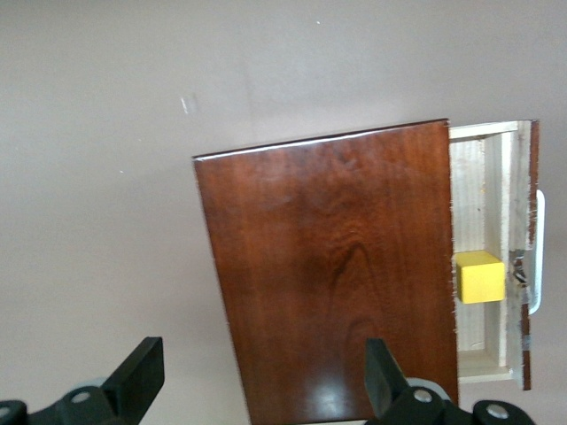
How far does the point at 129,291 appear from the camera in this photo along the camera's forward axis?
63.1cm

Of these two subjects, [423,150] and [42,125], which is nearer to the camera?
[423,150]

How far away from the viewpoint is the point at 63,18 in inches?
20.58

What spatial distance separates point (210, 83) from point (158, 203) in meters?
0.217

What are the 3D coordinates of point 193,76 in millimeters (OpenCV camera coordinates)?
(-144, -217, 530)

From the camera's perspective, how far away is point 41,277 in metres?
0.638

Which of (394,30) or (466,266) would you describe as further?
(394,30)

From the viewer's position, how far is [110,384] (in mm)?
116

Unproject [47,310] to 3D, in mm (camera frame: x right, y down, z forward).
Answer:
(-460, 181, 655)

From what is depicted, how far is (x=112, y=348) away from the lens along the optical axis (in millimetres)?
665

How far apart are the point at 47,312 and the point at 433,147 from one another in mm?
730

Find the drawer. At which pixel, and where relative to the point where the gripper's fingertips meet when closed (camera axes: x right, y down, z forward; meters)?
[486, 176], offset (0.254, -0.111, 0.250)

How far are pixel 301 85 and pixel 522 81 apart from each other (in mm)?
323

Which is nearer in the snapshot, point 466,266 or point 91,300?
point 466,266

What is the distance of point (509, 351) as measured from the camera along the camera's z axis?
428 mm

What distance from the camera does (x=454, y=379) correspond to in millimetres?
394

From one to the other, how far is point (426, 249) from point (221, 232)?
0.711 ft

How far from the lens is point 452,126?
52.0 centimetres

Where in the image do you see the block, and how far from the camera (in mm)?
(478, 276), 405 mm
